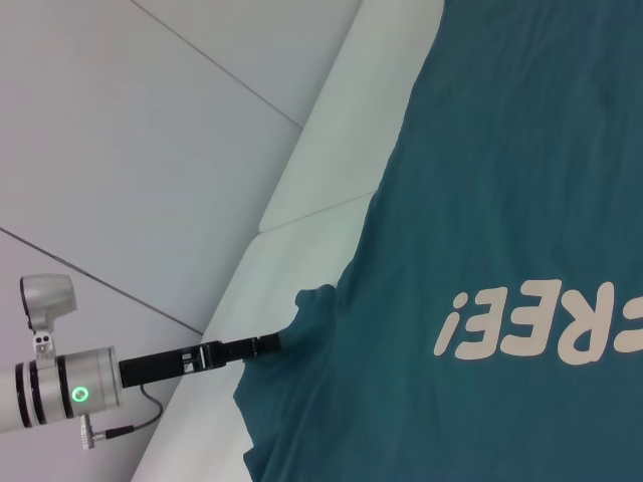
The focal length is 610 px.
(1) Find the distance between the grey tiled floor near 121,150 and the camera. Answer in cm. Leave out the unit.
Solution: 88.6
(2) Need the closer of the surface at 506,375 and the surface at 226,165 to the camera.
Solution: surface at 506,375
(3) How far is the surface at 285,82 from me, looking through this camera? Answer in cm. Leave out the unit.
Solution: 103.8
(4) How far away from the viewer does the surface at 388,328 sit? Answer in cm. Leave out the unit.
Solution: 50.2
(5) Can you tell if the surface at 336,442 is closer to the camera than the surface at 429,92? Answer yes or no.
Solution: yes
